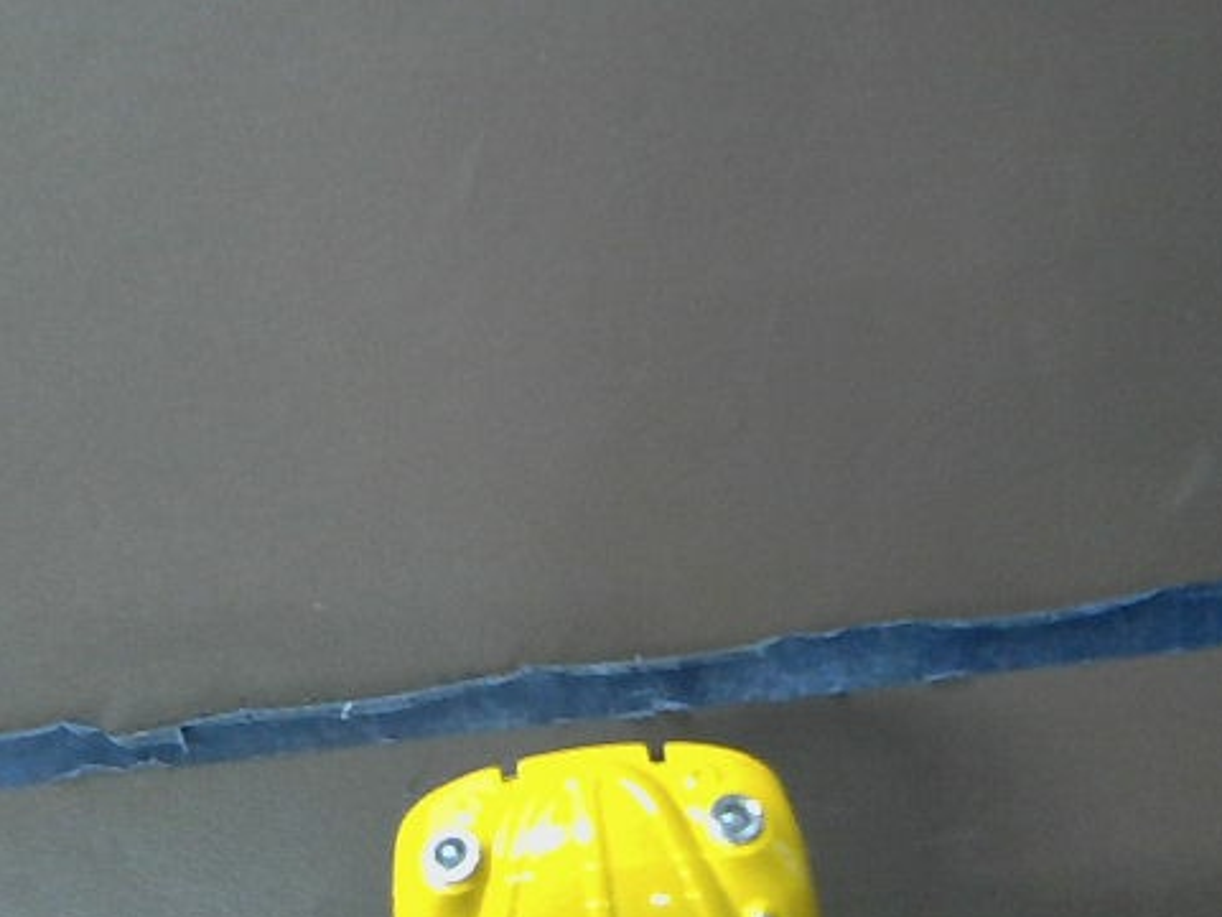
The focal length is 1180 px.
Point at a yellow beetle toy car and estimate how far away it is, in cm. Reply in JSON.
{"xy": [607, 857], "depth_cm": 12.7}
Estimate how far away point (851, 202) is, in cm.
16.1
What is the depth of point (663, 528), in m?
0.170
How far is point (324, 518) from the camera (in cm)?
17.4
